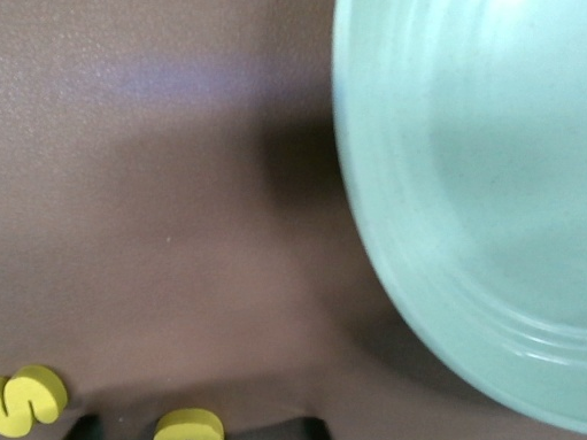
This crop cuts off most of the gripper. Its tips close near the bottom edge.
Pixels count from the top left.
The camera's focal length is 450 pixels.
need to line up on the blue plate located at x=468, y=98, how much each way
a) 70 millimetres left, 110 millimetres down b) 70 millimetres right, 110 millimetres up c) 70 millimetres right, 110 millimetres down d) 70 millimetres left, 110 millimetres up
b)
